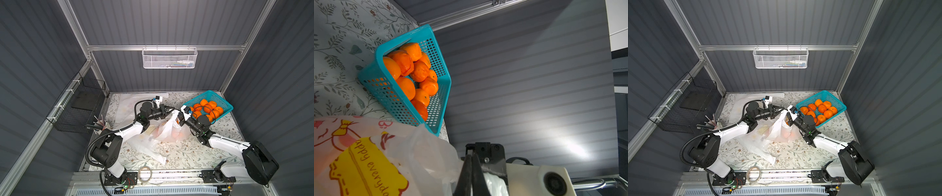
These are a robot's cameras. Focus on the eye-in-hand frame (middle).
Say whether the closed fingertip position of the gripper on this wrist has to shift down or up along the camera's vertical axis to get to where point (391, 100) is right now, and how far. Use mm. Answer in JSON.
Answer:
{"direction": "up", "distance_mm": 44}

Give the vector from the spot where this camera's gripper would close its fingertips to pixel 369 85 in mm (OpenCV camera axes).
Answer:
(-230, -76, 153)

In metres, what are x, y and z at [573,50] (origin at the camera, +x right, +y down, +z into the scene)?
(0.538, -0.230, 0.571)

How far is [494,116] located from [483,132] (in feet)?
0.39

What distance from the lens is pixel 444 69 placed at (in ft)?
1.81

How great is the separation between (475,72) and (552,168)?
1.834 ft

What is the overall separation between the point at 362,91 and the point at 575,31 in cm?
89.7

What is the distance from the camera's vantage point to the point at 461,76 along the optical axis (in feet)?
2.14

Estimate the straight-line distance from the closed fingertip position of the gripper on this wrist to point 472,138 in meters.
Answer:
0.62

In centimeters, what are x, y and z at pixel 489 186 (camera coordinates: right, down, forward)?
(1.9, 8.4, 11.2)

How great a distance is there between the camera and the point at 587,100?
587 millimetres

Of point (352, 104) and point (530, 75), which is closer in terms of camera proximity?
point (352, 104)

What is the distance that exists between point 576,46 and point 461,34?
23.90 inches

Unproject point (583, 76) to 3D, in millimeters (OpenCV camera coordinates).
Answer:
(593, -106, 578)

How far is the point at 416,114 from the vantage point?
261mm

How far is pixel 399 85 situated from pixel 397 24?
10.44 inches

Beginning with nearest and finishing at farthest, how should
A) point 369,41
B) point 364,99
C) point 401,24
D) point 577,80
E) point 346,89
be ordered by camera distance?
point 346,89 < point 364,99 < point 369,41 < point 401,24 < point 577,80

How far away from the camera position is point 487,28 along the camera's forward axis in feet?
2.00

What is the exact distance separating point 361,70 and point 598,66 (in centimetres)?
95.8

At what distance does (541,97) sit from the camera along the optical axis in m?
0.61

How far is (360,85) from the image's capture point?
25.1 cm

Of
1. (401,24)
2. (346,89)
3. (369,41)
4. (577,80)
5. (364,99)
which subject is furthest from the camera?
(577,80)

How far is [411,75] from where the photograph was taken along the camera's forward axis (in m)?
0.40

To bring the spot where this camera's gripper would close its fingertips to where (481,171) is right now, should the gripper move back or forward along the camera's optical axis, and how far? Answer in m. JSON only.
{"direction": "back", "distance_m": 0.022}

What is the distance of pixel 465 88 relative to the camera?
0.66m
